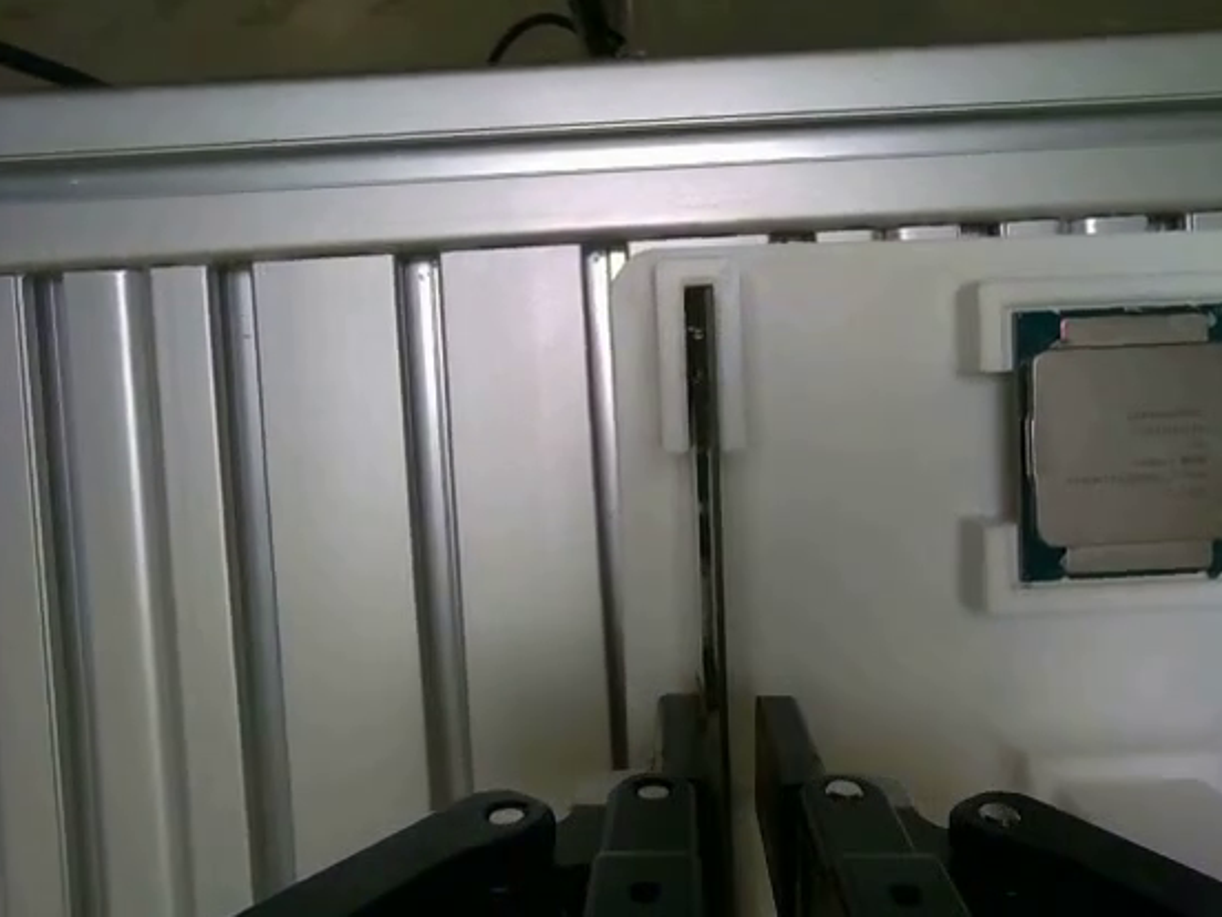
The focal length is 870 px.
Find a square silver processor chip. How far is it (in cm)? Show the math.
Position in the image: (1141, 428)
Edge pixels: (1137, 347), (1144, 544)
Size in pixels = √((1144 − 1137)² + (544 − 347)²) = 197 px
True size ≈ 3.7 cm
Depth = focal length × true size ÷ size in pixels = 870 × 3.7 ÷ 197 = 16.3 cm
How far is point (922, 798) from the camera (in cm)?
17.7
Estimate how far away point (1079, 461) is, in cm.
16.3
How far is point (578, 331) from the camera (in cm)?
18.5
